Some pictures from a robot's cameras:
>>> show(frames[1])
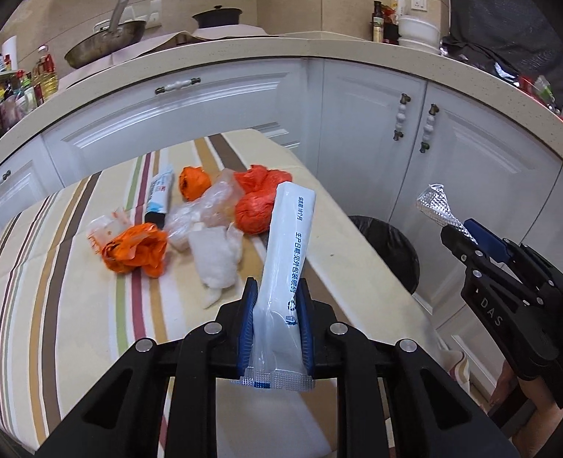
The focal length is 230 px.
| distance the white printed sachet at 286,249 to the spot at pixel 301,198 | 3.2 centimeters. |
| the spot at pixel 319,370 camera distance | 6.5 centimeters. |
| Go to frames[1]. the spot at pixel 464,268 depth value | 42.8 centimeters. |
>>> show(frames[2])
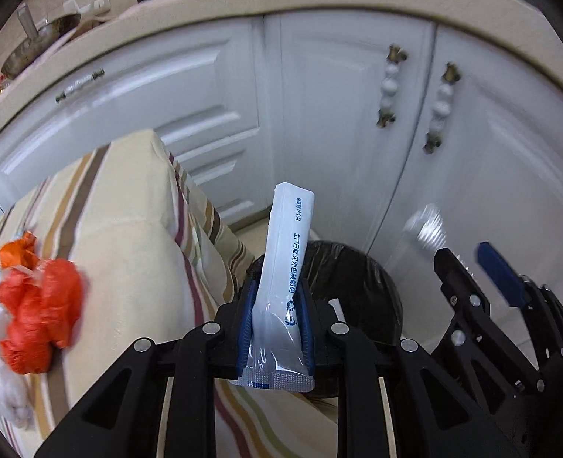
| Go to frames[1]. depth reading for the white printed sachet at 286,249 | 11.5 centimeters. |
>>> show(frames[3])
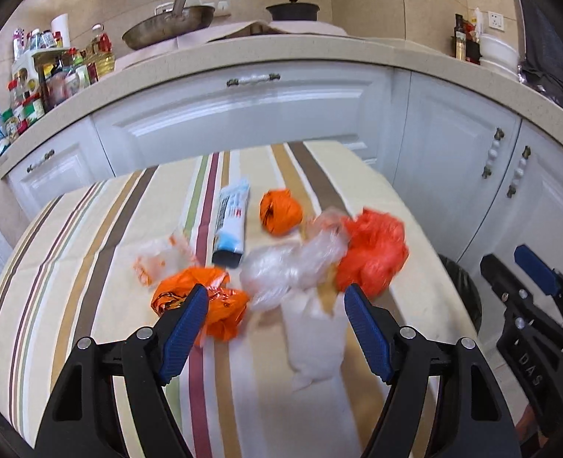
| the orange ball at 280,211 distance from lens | 20.7 centimeters. |
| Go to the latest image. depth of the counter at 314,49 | 39.6 centimeters. |
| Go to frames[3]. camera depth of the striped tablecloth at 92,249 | 23.2 centimeters. |
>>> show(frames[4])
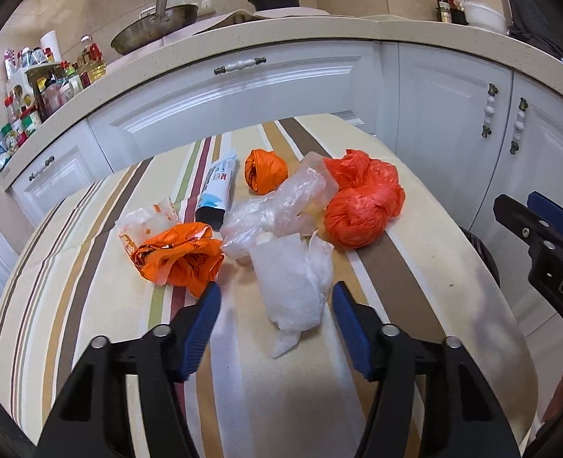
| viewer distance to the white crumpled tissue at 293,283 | 11.1 centimeters. |
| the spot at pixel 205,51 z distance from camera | 35.5 centimeters. |
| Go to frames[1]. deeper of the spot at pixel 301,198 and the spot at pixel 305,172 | The spot at pixel 305,172. |
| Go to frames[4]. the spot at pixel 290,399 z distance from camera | 9.4 centimeters. |
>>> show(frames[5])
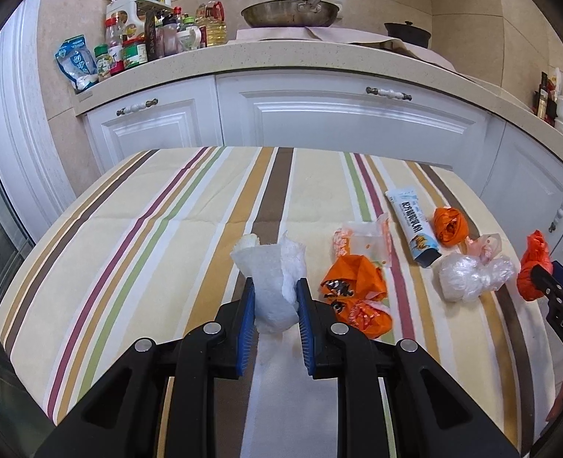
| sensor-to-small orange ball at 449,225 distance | 21.0 centimeters. |
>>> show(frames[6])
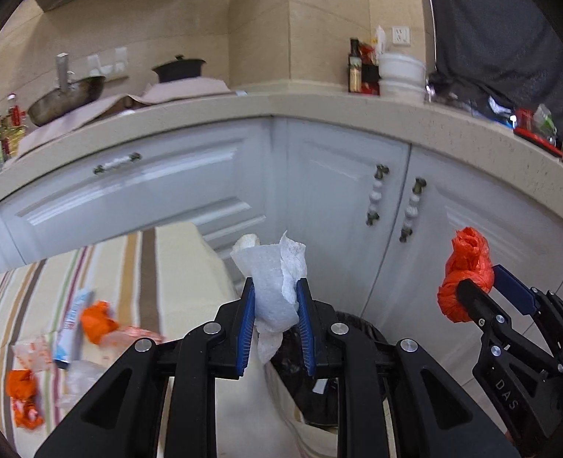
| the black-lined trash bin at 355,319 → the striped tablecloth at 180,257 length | 39.4 centimeters. |
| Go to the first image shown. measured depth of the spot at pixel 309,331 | 8.1 centimeters. |
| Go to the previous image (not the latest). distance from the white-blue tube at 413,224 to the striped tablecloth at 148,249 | 29.7 centimeters. |
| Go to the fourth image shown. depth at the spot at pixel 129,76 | 32.4 centimeters. |
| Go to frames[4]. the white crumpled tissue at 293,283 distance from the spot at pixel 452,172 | 56.9 centimeters. |
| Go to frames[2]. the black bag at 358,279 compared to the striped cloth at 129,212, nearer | The striped cloth. |
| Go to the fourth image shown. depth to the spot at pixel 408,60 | 40.2 centimeters. |
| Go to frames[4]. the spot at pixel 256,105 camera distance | 49.3 centimeters. |
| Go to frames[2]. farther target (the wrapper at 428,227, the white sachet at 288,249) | The wrapper. |
